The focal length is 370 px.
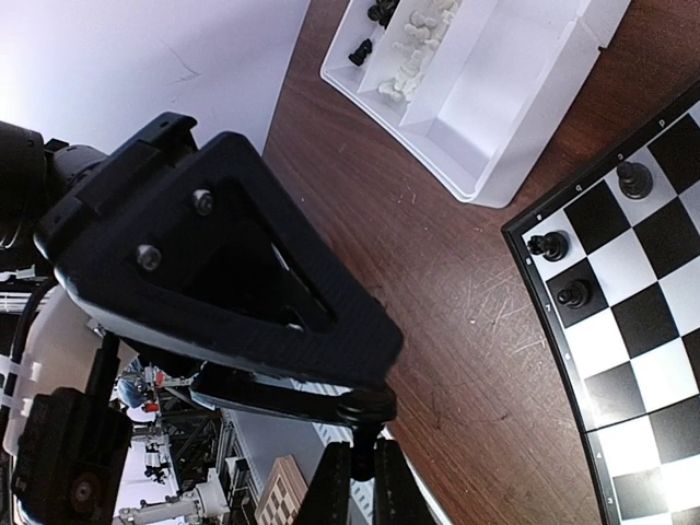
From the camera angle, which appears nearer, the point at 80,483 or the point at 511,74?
the point at 80,483

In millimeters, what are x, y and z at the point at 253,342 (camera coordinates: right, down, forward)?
(-22, 18, 77)

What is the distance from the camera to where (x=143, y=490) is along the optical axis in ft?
8.59

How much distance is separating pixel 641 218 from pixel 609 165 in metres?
0.03

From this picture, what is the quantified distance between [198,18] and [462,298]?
582 millimetres

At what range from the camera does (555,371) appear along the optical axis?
8.24 inches

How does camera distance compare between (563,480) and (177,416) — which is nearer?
(563,480)

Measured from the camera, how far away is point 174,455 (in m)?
2.93

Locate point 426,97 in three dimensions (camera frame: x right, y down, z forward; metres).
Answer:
(0.056, -0.130, 0.276)

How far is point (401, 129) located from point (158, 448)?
369.5 centimetres

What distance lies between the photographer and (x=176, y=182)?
8.8cm

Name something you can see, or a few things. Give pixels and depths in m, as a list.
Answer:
- small black plastic chessman (574, 293): 0.181 m
- white rectangular divided plastic tray (514, 82): 0.230 m

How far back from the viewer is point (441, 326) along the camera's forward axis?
0.29 m

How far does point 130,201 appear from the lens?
0.09 metres

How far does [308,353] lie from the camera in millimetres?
78

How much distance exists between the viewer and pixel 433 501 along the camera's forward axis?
28.8 cm

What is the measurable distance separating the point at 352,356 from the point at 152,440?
3.64 metres

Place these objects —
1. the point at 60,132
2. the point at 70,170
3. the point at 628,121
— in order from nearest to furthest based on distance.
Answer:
the point at 70,170, the point at 628,121, the point at 60,132
